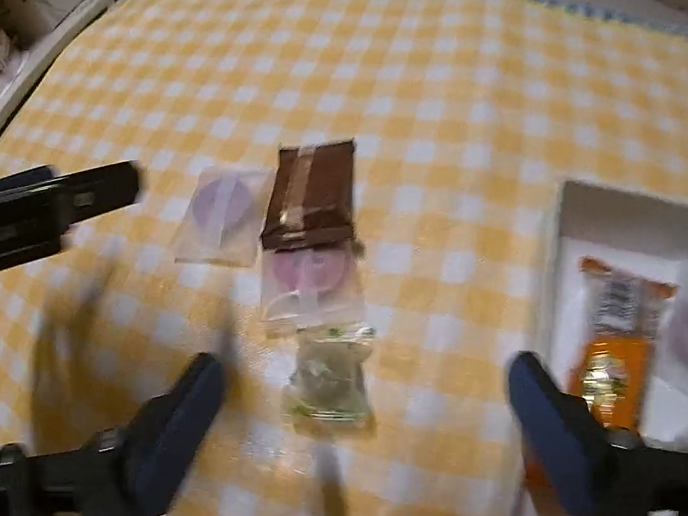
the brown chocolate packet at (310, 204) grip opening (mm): 47
